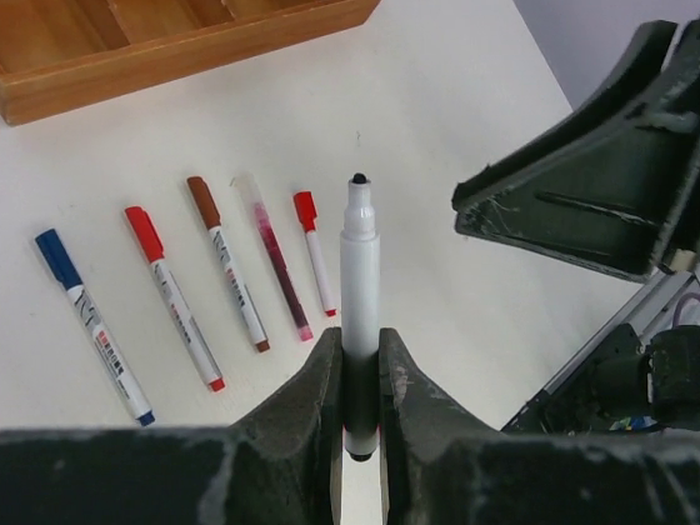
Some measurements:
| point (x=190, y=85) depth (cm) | 40 |
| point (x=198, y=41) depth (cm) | 36 |
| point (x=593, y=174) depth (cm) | 19 |
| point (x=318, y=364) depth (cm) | 11 |
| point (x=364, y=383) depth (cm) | 12 |
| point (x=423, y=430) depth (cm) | 7 |
